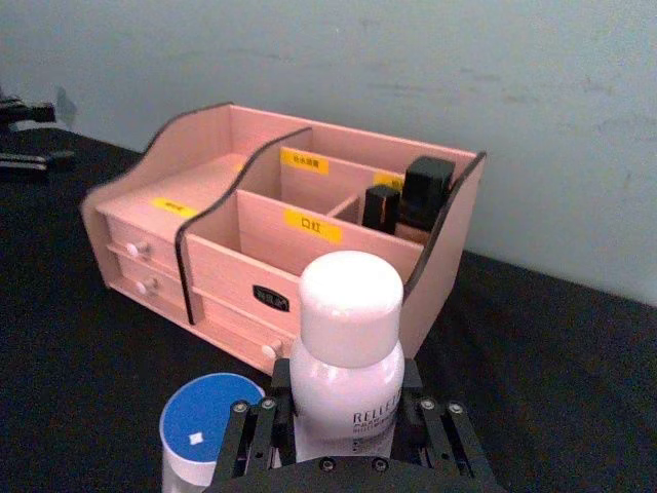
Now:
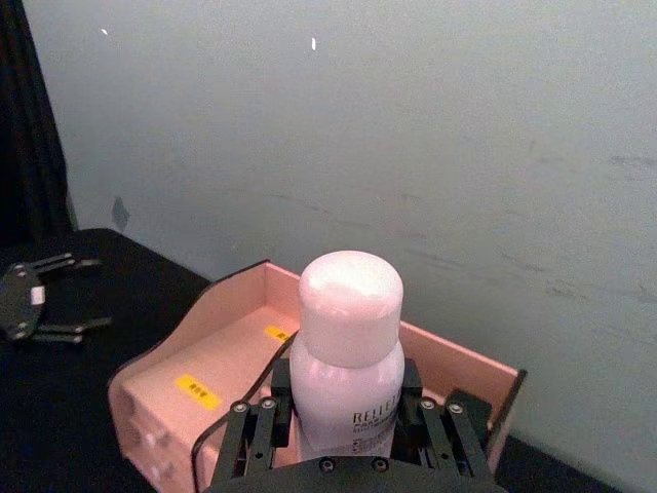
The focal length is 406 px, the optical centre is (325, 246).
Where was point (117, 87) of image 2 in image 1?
out of view
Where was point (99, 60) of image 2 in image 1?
out of view
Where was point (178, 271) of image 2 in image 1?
[136, 156]
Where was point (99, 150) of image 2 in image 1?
[27, 32]
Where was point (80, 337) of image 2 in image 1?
[43, 166]
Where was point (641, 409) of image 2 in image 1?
[582, 200]
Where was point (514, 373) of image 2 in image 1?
[473, 155]
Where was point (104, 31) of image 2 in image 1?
out of view
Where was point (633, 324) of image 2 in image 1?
[579, 117]
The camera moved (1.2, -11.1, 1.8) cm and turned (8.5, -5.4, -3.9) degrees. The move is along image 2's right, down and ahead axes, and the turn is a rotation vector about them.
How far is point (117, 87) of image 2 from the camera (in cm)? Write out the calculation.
Same point in image 1: out of view, so can't triangulate
Depth ≈ 68.3 cm
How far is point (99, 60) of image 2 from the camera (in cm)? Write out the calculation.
Same point in image 1: out of view, so can't triangulate
Depth ≈ 69.1 cm
